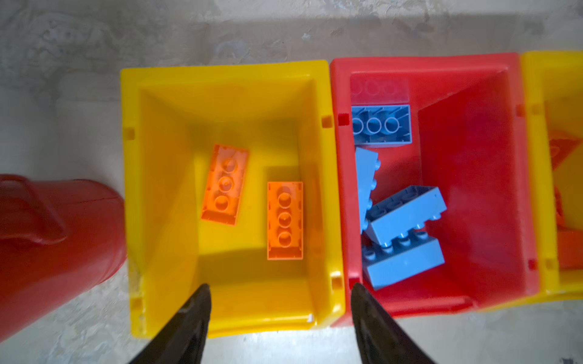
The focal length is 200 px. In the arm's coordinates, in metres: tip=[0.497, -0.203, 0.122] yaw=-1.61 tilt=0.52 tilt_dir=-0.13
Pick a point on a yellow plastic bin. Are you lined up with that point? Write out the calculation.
Yellow plastic bin: at (227, 70)
Going straight down, the gripper lands at: (273, 242)
Error right in the image: about -0.028 m
Error up in the image: about 0.109 m
Image right, in the arm's axes = (cos(yaw), sin(yaw)) = (cos(-1.61), sin(-1.61)) = (-0.039, -0.999)
Image up, in the arm's axes = (-sin(yaw), cos(yaw)) = (0.999, -0.039)
Move = error right * image right + error up * image up = -0.028 * (-0.039, -0.999) + 0.109 * (0.999, -0.039) = (0.110, 0.024) m
Target = tip + move = (0.497, -0.203) + (0.110, 0.024) = (0.607, -0.179) m
Distance to move = sqrt(0.110^2 + 0.024^2) = 0.113 m
Lined up (within 0.02 m)? 0.113 >= 0.02, so no
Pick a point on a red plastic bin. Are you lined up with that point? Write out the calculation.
Red plastic bin: at (466, 158)
Going straight down, the gripper lands at: (273, 242)
Error right in the image: about 0.146 m
Error up in the image: about 0.066 m
Image right, in the arm's axes = (cos(yaw), sin(yaw)) = (cos(-1.61), sin(-1.61)) = (-0.039, -0.999)
Image up, in the arm's axes = (-sin(yaw), cos(yaw)) = (0.999, -0.039)
Move = error right * image right + error up * image up = 0.146 * (-0.039, -0.999) + 0.066 * (0.999, -0.039) = (0.060, -0.148) m
Target = tip + move = (0.497, -0.203) + (0.060, -0.148) = (0.557, -0.351) m
Distance to move = sqrt(0.060^2 + (-0.148)^2) = 0.160 m
Lined up (within 0.02 m)? 0.160 >= 0.02, so no
